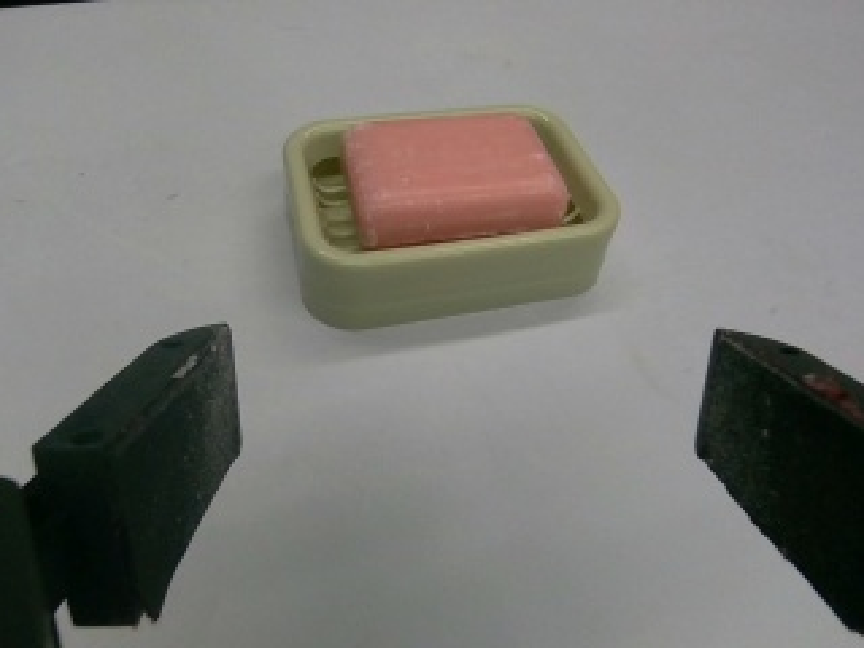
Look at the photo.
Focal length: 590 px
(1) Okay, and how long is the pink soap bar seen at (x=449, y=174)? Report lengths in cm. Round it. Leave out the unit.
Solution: 8
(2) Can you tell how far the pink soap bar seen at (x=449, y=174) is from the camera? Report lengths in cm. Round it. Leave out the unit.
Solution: 21
